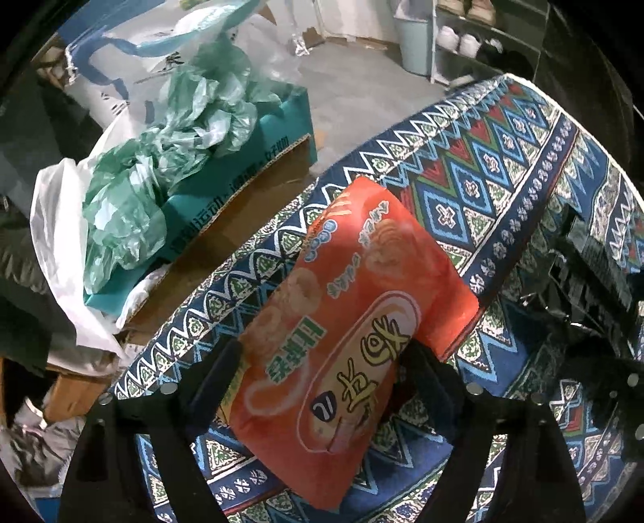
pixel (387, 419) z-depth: 11.1 centimetres
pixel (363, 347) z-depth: 9.5 centimetres
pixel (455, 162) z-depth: 14.0 centimetres
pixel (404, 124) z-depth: 14.7 centimetres
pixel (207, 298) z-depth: 12.7 centimetres
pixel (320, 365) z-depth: 9.5 centimetres
